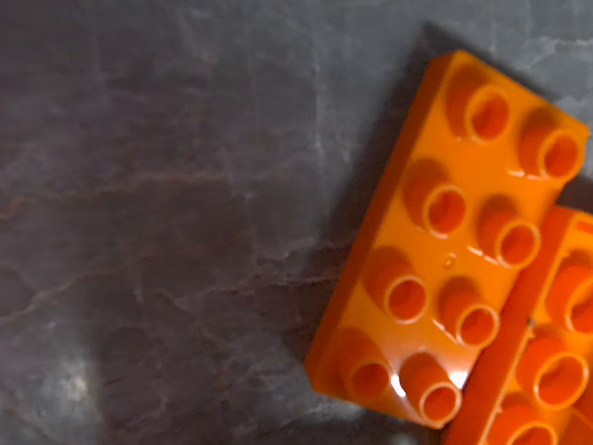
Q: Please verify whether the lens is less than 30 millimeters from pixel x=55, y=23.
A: No
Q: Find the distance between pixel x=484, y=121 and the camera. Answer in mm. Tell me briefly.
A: Roughly 78 millimeters.
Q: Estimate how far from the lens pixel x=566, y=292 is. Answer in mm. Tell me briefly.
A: About 87 millimeters from the camera.
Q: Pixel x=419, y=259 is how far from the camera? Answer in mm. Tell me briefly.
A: 81 millimeters or so.
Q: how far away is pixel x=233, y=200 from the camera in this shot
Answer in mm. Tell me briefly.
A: About 82 millimeters.
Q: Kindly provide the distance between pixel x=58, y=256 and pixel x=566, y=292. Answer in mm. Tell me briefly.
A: Straight line: 99 millimeters.
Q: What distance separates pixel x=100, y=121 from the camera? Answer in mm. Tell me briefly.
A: Approximately 76 millimeters.
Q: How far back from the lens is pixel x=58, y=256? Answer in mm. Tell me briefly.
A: Roughly 79 millimeters.
